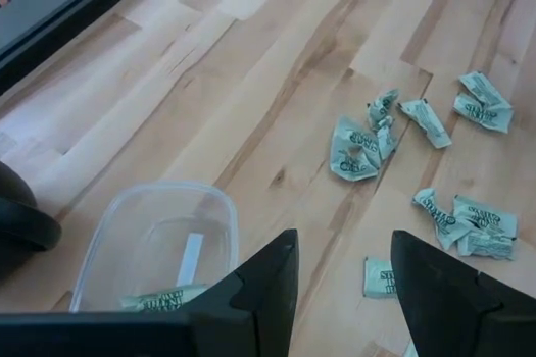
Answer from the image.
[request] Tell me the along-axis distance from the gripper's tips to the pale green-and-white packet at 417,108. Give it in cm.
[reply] 25.3 cm
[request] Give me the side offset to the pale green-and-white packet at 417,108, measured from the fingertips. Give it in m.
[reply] right by 0.094 m
